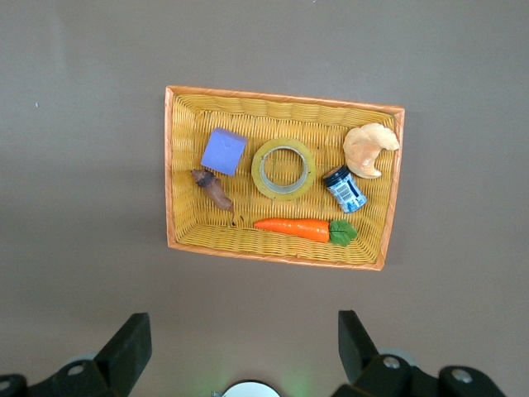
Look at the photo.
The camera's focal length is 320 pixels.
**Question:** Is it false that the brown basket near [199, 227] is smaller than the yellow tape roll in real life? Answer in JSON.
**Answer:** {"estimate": "yes"}

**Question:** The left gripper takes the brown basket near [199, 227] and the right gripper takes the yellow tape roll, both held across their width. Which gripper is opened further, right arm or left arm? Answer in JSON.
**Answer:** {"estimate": "left arm"}

